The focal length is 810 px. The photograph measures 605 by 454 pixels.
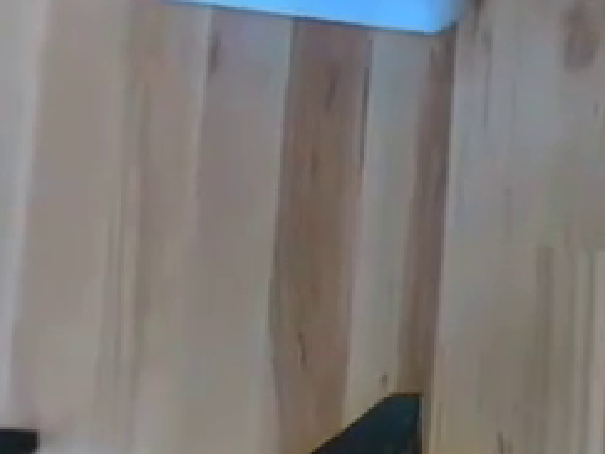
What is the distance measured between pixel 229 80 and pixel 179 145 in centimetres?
4.3

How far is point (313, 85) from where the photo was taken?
43.7cm

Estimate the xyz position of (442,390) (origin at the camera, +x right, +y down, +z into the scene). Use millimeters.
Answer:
(71, 83, 400)

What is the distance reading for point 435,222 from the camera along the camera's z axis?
0.412 metres

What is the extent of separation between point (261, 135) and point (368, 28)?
7.9 cm

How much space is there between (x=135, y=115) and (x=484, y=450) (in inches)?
10.02

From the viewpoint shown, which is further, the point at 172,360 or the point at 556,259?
the point at 172,360

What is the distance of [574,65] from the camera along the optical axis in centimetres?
40.5

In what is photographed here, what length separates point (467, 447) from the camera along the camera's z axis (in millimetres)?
393

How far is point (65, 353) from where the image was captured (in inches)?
17.71

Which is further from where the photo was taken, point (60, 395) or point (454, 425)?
point (60, 395)

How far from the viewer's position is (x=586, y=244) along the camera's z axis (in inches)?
15.41

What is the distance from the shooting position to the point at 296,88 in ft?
1.441

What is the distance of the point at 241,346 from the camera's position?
428mm

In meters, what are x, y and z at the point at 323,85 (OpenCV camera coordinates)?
(0.013, -0.074, 0.436)

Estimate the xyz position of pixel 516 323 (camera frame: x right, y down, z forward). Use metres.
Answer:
(0.109, 0.049, 0.395)

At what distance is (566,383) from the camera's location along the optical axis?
38.5cm

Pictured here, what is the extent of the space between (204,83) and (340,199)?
97 millimetres

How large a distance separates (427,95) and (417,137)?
0.075ft

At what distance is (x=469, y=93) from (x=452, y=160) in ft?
0.119

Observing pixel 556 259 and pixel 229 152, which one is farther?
pixel 229 152
